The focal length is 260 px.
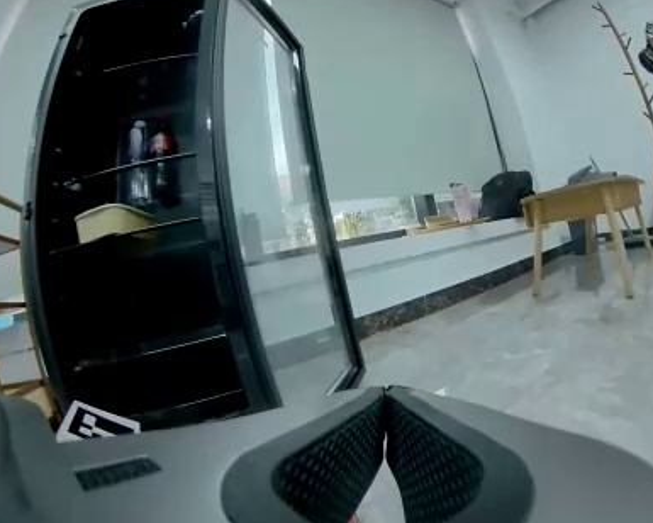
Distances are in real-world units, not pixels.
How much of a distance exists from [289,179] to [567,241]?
228.7cm

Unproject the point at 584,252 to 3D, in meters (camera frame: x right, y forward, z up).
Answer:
(1.873, 1.285, 0.070)

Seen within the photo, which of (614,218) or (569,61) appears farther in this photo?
(569,61)

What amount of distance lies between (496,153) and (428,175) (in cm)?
80.6

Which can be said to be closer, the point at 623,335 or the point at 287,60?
the point at 623,335

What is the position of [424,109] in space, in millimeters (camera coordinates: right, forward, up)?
(595, 1423, 996)

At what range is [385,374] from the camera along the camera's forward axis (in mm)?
690

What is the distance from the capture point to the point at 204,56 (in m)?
0.361

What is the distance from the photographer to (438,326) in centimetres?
94.3

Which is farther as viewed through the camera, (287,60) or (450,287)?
(450,287)

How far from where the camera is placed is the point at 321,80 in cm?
123.6

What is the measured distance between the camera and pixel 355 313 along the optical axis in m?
1.016

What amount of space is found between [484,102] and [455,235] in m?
1.394

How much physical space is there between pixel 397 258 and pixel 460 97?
1.461 m

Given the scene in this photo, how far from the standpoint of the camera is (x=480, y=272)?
1.217 metres

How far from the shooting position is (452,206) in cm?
146.1

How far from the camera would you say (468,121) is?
154.1cm
